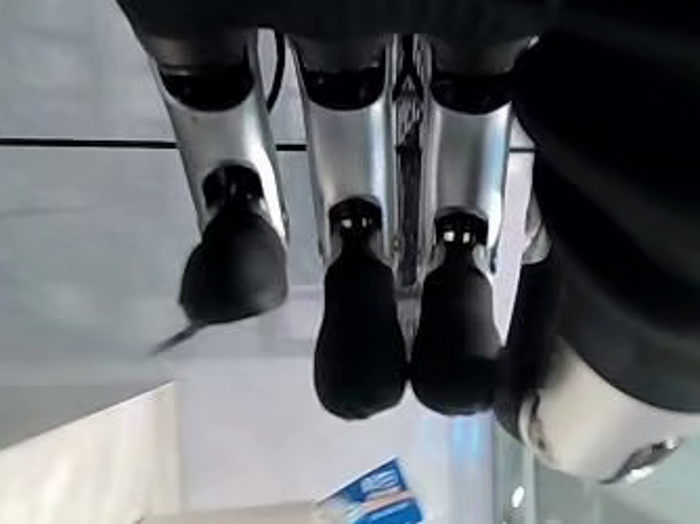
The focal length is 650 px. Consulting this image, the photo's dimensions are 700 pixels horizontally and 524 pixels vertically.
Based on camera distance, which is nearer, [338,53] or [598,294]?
[598,294]

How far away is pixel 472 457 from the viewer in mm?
663

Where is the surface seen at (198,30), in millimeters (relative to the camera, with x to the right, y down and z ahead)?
(-21, -32, 97)

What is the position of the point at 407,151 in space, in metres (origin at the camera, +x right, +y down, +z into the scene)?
(0.014, -0.026, 0.158)

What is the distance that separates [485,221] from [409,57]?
3.8cm

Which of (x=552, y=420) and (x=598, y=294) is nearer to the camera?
(x=598, y=294)

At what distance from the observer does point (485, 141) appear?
132 millimetres

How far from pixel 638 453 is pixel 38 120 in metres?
0.622

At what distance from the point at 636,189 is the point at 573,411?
4.9 cm

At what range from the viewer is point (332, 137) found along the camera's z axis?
137 mm

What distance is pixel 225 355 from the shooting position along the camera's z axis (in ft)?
2.062

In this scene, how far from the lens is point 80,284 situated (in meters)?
0.616

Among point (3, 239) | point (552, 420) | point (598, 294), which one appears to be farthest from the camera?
point (3, 239)

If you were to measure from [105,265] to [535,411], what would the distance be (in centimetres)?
56.8

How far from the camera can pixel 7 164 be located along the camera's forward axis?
61.3 centimetres

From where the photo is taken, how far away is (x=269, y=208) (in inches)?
5.40

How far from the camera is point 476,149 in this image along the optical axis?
5.21 inches

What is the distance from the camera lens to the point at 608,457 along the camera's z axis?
0.103 m

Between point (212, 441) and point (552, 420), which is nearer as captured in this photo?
point (552, 420)

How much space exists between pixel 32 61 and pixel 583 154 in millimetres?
644

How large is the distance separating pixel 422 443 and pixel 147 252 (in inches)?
12.66

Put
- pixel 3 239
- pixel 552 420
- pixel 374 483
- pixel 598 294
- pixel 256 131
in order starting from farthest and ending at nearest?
pixel 3 239 > pixel 374 483 > pixel 256 131 > pixel 552 420 > pixel 598 294

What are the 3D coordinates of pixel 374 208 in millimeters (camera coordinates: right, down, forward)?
(6, -12, 149)
